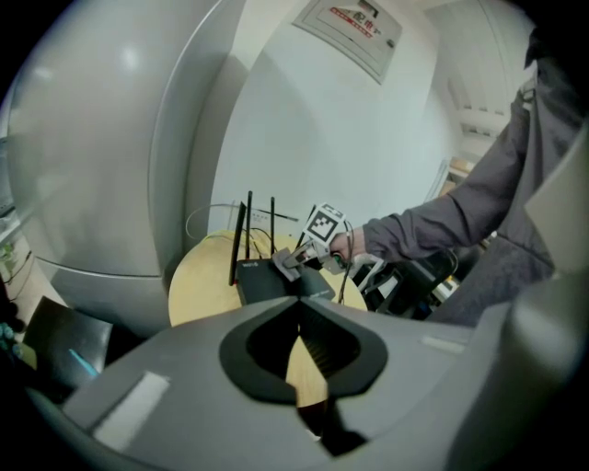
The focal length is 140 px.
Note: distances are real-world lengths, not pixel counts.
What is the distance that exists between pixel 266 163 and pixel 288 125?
167 mm

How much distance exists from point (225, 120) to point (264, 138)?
0.881 ft

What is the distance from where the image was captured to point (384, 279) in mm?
901

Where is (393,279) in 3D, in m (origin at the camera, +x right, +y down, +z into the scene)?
(0.668, 0.314, 0.823)

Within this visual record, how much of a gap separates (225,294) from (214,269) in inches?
3.39

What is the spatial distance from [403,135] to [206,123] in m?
1.06

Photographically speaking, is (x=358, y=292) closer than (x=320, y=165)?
Yes

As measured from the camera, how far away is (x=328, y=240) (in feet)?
0.93

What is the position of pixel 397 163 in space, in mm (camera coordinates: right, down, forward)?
(615, -435, 689)

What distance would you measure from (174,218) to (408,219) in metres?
0.82

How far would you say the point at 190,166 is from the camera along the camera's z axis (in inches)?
21.58

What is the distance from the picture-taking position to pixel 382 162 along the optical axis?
0.65m

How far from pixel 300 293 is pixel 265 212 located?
38.7 cm

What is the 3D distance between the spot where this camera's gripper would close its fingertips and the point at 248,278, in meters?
0.24

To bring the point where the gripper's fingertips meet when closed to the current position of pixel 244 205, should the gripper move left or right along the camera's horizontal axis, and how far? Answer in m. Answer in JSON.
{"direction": "left", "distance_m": 0.101}

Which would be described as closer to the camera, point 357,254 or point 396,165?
point 357,254

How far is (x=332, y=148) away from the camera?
53.7 centimetres

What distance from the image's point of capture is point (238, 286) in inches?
11.52

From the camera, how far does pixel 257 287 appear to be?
0.29 m

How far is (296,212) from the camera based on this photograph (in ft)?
2.12

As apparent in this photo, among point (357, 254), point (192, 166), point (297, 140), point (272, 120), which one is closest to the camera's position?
point (357, 254)

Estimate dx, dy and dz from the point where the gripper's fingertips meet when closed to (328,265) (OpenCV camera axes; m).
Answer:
(0.063, 0.018, 0.198)

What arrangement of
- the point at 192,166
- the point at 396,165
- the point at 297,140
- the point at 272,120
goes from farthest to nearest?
the point at 396,165
the point at 192,166
the point at 297,140
the point at 272,120

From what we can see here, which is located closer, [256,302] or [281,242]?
[256,302]

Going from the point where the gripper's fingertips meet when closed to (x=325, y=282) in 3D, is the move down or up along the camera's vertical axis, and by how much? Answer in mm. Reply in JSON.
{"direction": "down", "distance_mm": 92}

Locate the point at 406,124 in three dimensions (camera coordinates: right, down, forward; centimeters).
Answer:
(64.7, -64.9, 56.2)

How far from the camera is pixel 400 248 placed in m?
0.25
